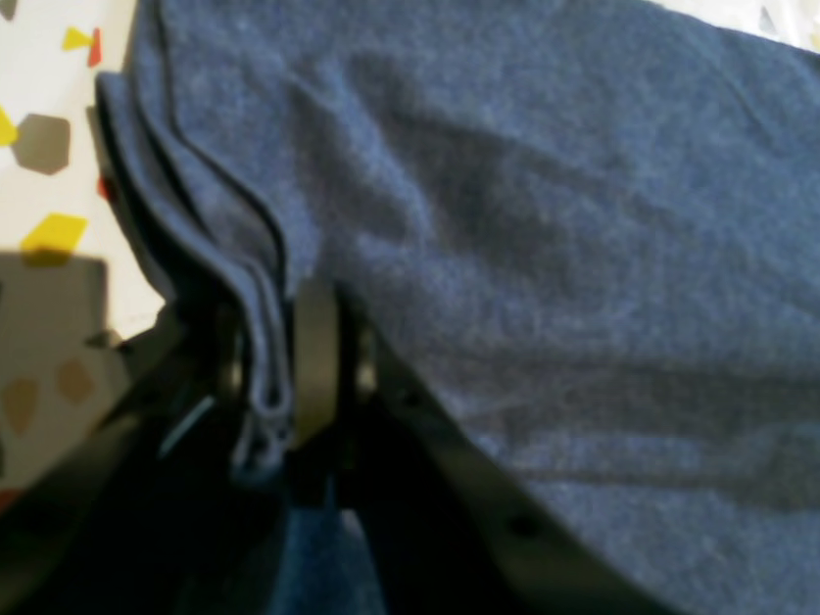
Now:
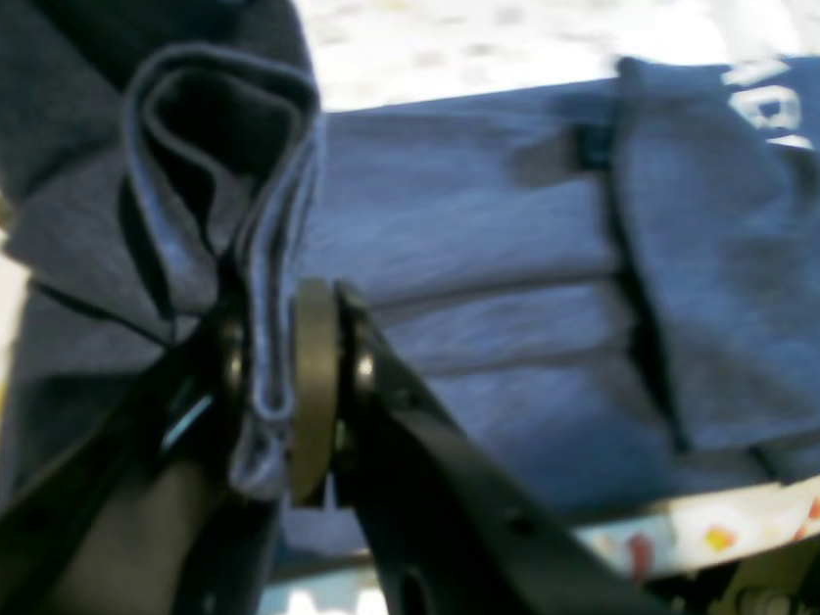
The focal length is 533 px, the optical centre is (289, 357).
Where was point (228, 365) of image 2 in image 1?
on the gripper
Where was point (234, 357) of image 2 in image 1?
on the gripper
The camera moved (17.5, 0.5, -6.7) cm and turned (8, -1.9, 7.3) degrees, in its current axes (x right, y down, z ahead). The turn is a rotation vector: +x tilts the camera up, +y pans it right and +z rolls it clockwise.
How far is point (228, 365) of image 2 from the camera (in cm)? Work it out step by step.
Same point in image 1: it moves with the camera, so can't triangulate
Estimated depth ≈ 9.8 cm
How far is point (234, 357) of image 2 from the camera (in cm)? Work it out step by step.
Same point in image 1: it moves with the camera, so can't triangulate
Estimated depth ≈ 9.9 cm
